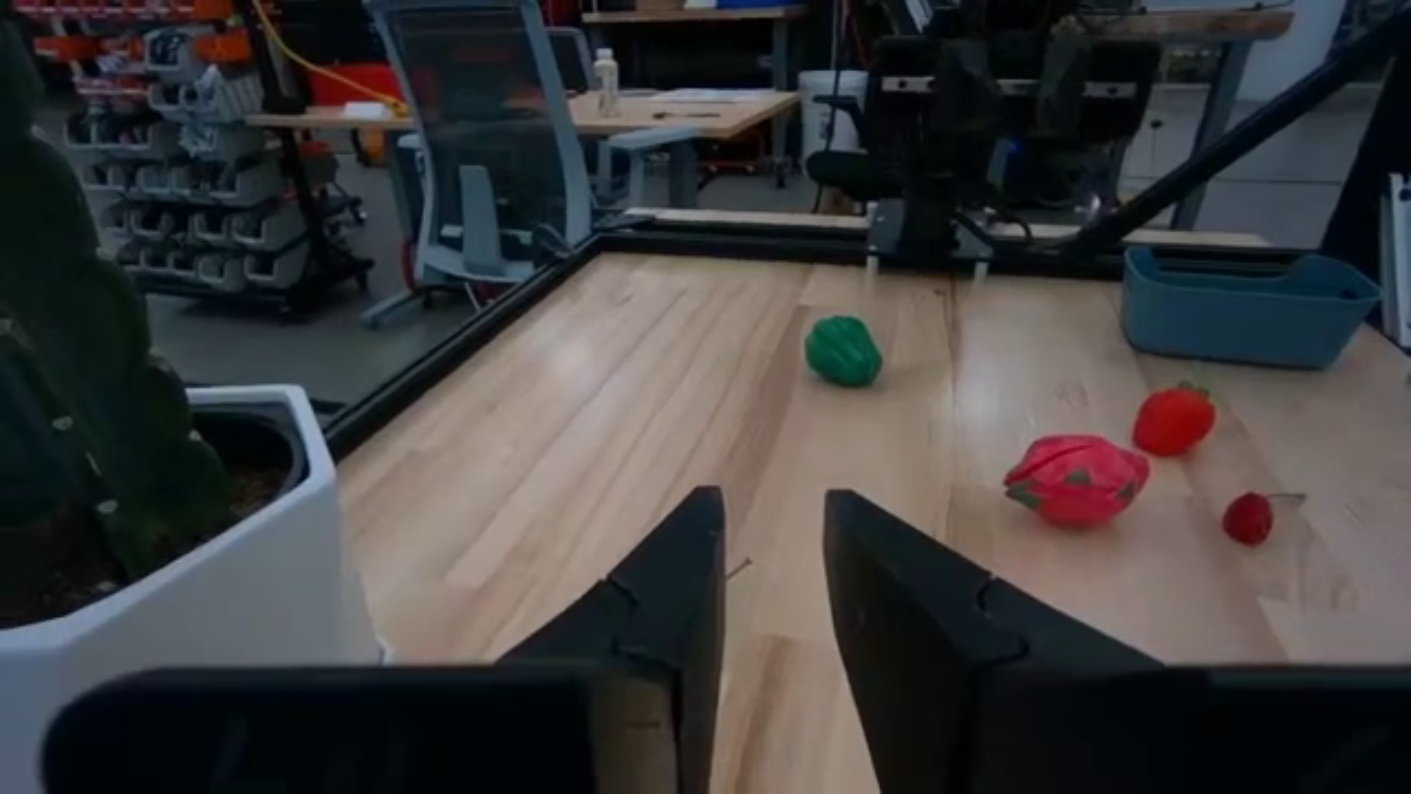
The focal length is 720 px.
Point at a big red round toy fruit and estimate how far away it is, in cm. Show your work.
Position in the image: (1074, 481)
Endpoints: (1053, 524), (1097, 437)
Size in pixels = √((1097 − 1053)² + (524 − 437)²) = 97 px
Physical size ≈ 5.1 cm
Distance = focal length × physical size ÷ size in pixels = 720 × 5.1 ÷ 97 = 37.9 cm
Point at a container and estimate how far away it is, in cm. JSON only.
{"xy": [1275, 320], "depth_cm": 51.9}
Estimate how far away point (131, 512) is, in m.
0.201
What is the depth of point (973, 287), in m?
0.696
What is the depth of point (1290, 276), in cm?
57.0
